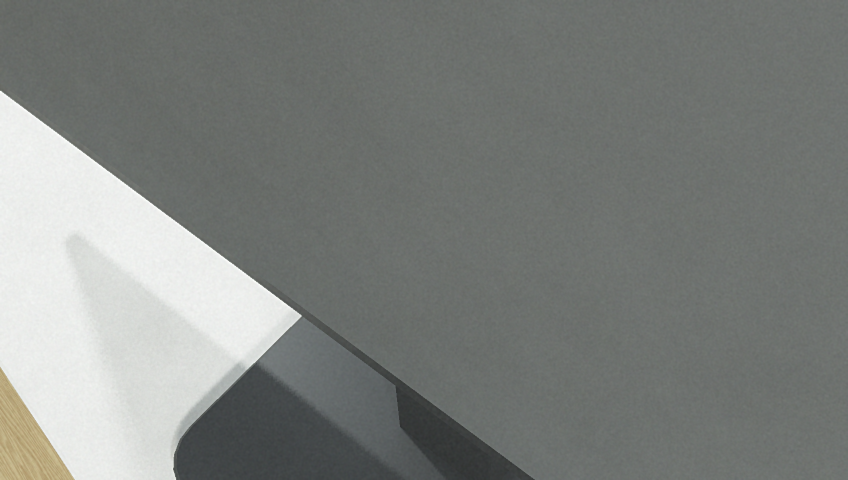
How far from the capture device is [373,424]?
19.64 inches

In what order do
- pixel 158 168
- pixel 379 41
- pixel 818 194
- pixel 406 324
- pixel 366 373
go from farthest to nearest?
1. pixel 366 373
2. pixel 158 168
3. pixel 406 324
4. pixel 379 41
5. pixel 818 194

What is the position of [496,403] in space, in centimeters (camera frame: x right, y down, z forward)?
(2.6, 5.9, 36.7)

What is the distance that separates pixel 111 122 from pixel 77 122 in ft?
0.142

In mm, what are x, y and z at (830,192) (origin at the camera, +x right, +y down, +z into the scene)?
(76, -9, 188)

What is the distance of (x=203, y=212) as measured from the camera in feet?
1.451

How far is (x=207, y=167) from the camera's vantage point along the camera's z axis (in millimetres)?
401

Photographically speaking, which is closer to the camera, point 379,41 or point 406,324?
point 379,41

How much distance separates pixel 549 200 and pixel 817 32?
9.6cm

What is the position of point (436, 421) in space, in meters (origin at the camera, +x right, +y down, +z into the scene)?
(0.006, 0.082, 0.456)

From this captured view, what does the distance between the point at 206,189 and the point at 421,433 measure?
0.157 m

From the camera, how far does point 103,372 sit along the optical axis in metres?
0.530

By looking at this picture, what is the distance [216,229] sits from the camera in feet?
1.465

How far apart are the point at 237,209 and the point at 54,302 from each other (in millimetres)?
199

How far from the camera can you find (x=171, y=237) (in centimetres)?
57.8

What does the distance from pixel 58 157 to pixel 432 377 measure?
0.333m

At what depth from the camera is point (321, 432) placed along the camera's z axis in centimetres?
49.7

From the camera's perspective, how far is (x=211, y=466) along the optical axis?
0.489 meters

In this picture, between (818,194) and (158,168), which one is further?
(158,168)

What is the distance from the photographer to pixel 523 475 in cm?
40.0

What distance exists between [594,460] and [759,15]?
20.5 cm

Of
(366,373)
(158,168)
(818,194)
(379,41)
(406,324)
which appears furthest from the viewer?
(366,373)

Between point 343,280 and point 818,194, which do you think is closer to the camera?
point 818,194
